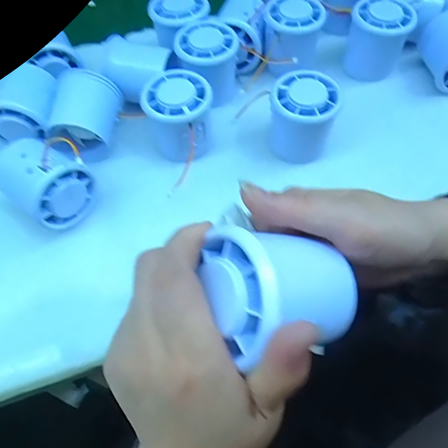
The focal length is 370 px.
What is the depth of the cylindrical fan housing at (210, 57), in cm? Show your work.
Edges: (212, 18), (213, 107)
Actual size ~ 8.3 cm
Size in the image = sqrt((213 - 212)**2 + (107 - 18)**2) = 89 px
Distance from the camera = focal length * actual size / size in the image = 370 * 8.3 / 89 = 34.5 cm
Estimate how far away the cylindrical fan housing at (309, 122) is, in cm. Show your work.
Edges: (303, 69), (303, 163)
Actual size ~ 7.9 cm
Size in the image = 163 - 69 = 94 px
Distance from the camera = focal length * actual size / size in the image = 370 * 7.9 / 94 = 31.1 cm
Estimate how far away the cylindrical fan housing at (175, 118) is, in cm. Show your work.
Edges: (176, 69), (176, 162)
Actual size ~ 7.9 cm
Size in the image = 162 - 69 = 93 px
Distance from the camera = focal length * actual size / size in the image = 370 * 7.9 / 93 = 31.4 cm
